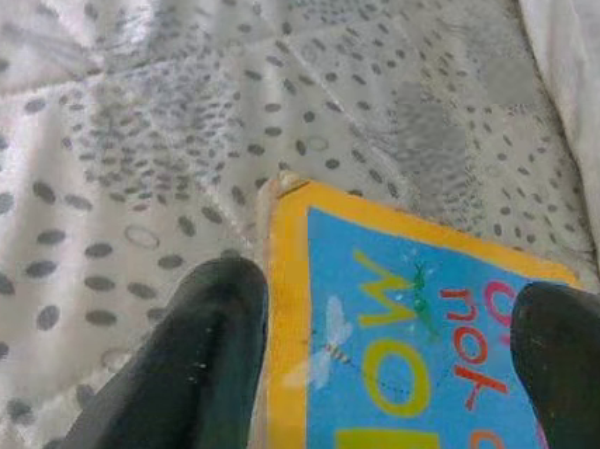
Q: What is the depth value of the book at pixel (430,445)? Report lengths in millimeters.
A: About 211 mm from the camera.
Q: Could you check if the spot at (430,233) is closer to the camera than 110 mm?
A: no
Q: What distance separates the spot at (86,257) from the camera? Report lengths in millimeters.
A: The depth is 196 mm.
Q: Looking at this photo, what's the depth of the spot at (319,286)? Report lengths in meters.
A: Its depth is about 0.227 m.
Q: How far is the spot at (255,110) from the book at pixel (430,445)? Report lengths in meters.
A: Estimated: 0.162 m.
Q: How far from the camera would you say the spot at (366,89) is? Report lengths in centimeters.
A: The depth is 31.2 cm.
